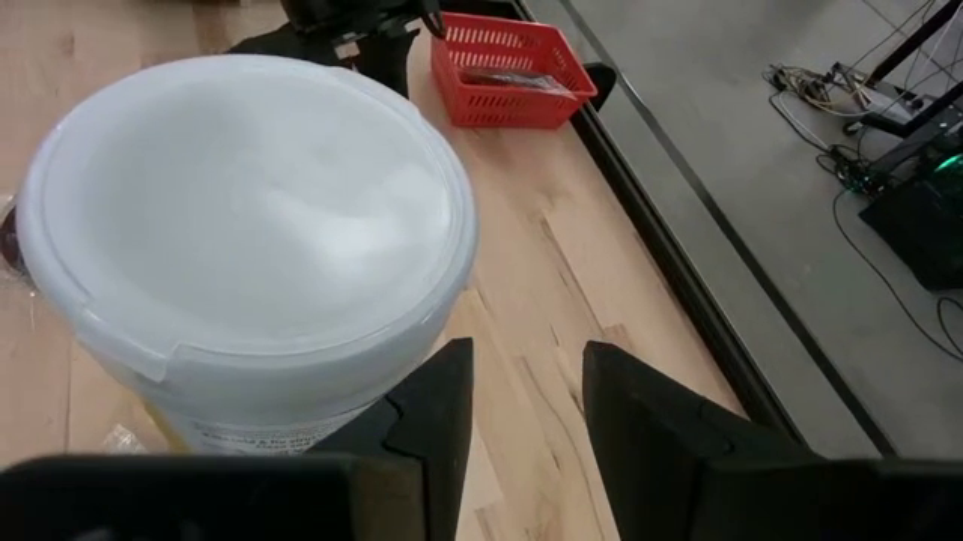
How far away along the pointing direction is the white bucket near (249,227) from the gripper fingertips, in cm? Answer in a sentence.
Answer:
Projected onto the approach axis, the distance from the fingertips to the white bucket near (249,227) comes to 2.0 centimeters.
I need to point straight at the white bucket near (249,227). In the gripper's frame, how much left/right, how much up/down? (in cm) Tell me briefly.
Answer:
You'd move 6.8 centimeters left and 2.4 centimeters up.
